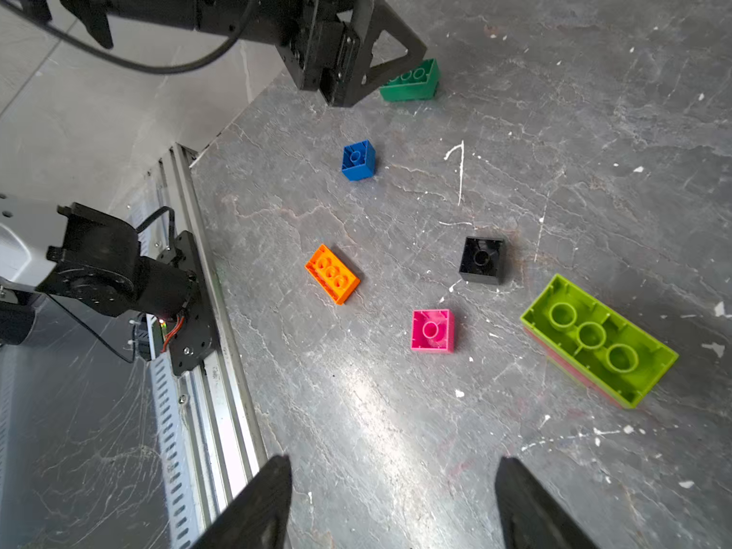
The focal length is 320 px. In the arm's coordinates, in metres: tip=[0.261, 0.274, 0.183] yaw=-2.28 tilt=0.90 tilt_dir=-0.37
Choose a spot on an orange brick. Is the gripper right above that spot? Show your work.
Orange brick: pixel (327, 269)
Spot straight below the gripper: (486, 442)
Gap right in the image: about -0.149 m
Gap up in the image: about 0.151 m
Image right, in the arm's axes = (cos(yaw), sin(yaw)) = (cos(-2.28), sin(-2.28)) = (-0.651, -0.759)
Image up, in the arm's axes = (-sin(yaw), cos(yaw)) = (0.759, -0.651)
Move = gap right * image right + gap up * image up = -0.149 * (-0.651, -0.759) + 0.151 * (0.759, -0.651) = (0.212, 0.015) m
Goal = tip + move = (0.261, 0.274) + (0.212, 0.015) = (0.473, 0.289) m
Distance to move = sqrt(0.212^2 + 0.015^2) = 0.213 m
Lined up (within 0.02 m)? 0.213 >= 0.02, so no
